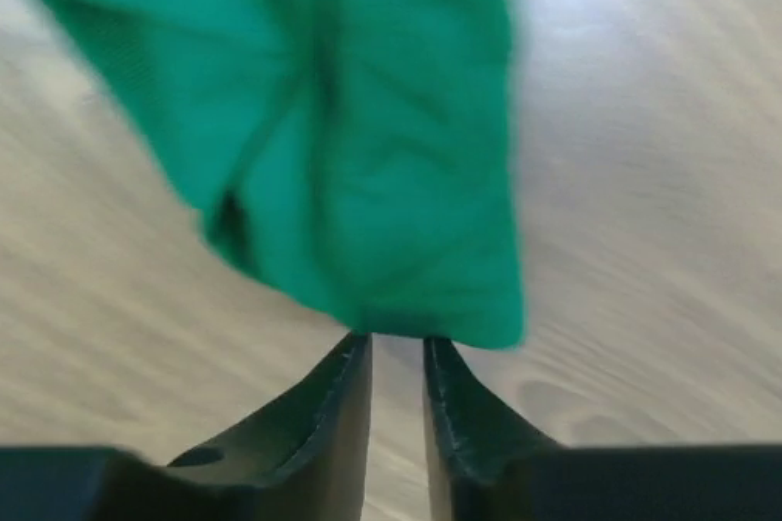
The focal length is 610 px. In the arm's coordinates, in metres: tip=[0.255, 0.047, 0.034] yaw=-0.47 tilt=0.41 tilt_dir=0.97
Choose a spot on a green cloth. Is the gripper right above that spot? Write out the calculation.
Green cloth: pixel (302, 42)
Where the gripper would land: (395, 326)
Gap right in the image ≈ -0.017 m
Gap up in the image ≈ 0.069 m
Image right, in the arm's axes = (cos(yaw), sin(yaw)) = (cos(-0.47), sin(-0.47)) = (0.892, -0.453)
Image up, in the arm's axes = (-sin(yaw), cos(yaw)) = (0.453, 0.892)
Move = gap right * image right + gap up * image up = -0.017 * (0.892, -0.453) + 0.069 * (0.453, 0.892) = (0.016, 0.069) m
New position = tip + move = (0.255, 0.047) + (0.016, 0.069) = (0.271, 0.116) m
Length of the move = sqrt(0.016^2 + 0.069^2) = 0.071 m
Lined up (within 0.02 m)? 0.071 >= 0.02, so no
